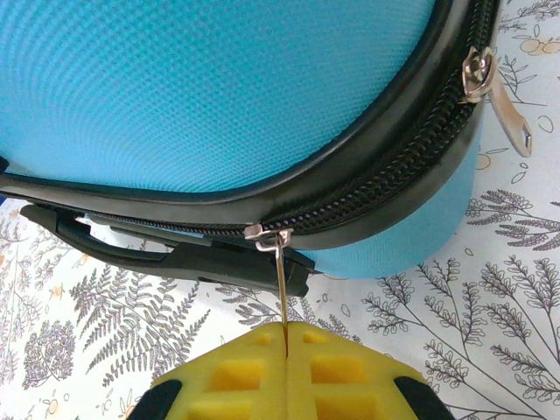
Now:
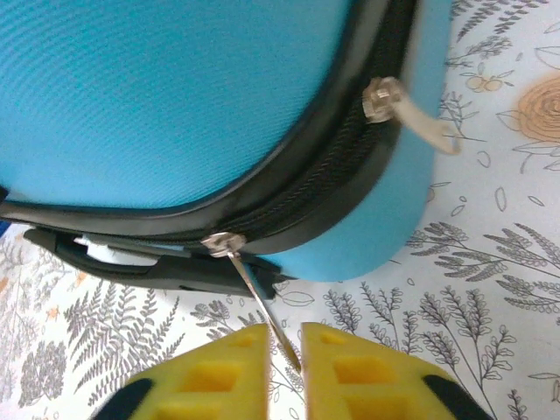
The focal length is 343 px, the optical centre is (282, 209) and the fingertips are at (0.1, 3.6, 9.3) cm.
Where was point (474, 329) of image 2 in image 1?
[546, 300]
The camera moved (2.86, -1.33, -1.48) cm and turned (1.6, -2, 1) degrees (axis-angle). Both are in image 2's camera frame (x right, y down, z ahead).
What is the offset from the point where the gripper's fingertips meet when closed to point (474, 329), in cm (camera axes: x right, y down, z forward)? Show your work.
In image 1: (546, 300)
Lens distortion: small
With the camera's turn undone = (546, 300) rotated by (-1.6, 2, -1) degrees = (570, 308)
Shift in x = 570 - 474 = 96 px
Pixels from centre = 570 - 282 = 288 px
Depth = (focal length * move right - pixels from centre * move ahead) / shift = (343 * 2.86 - 288 * (-1.48)) / 96 = (980.98 - (-426.24)) / 96 = 1407.22 / 96 = 14.7 cm
Right of the camera = (x - centre x) * depth / focal length = (474 - 282) * 14.7 / 343 = 8.2 cm
Down from the camera = (y - centre y) * depth / focal length = (329 - 209) * 14.7 / 343 = 5.1 cm
From the fingertips = (right, down, depth) - fingertips = (8.2, 5.1, 14.7) - (0.1, 3.6, 9.3) = (8.1, 1.5, 5.4) cm
Between the fingers? no
